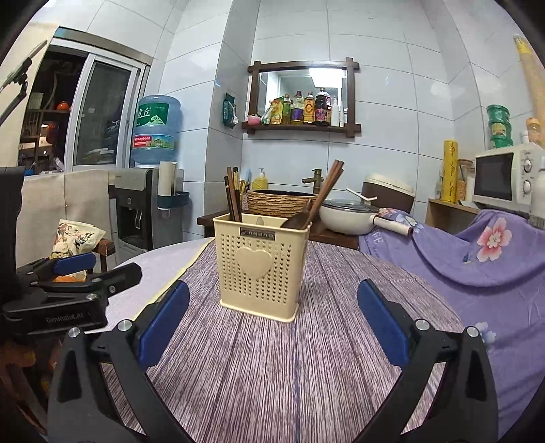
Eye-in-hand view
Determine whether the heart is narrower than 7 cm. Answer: Yep.
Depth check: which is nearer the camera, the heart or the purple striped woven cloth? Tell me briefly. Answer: The purple striped woven cloth, by the look of it.
